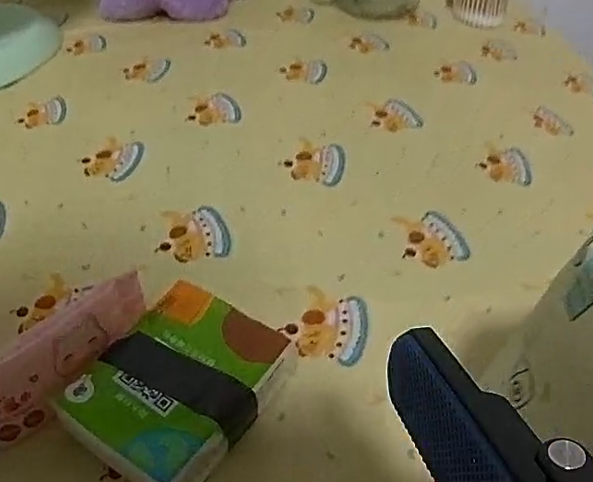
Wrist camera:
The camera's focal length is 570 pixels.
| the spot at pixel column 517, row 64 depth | 43.7cm |
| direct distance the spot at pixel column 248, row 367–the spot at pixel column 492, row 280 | 13.1cm |
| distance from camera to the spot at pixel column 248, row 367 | 19.3cm |
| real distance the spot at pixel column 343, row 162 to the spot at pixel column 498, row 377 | 17.6cm |
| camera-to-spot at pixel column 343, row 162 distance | 32.3cm |
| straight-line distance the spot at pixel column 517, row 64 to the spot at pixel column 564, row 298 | 35.4cm |
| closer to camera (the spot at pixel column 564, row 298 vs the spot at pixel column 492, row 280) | The spot at pixel column 564, row 298 |
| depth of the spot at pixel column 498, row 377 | 17.6cm |
